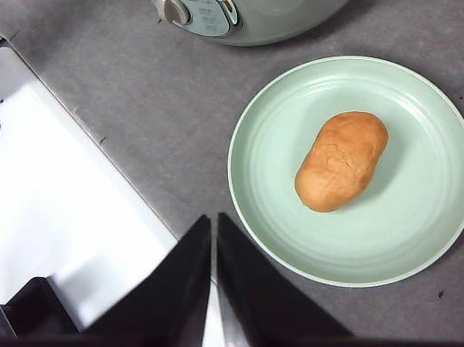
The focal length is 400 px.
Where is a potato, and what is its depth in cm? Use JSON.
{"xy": [337, 169], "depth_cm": 31.5}
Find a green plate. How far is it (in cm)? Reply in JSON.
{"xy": [407, 219], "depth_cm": 33.4}
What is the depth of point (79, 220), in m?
0.43
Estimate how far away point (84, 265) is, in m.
0.41
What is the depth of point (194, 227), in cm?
11.6
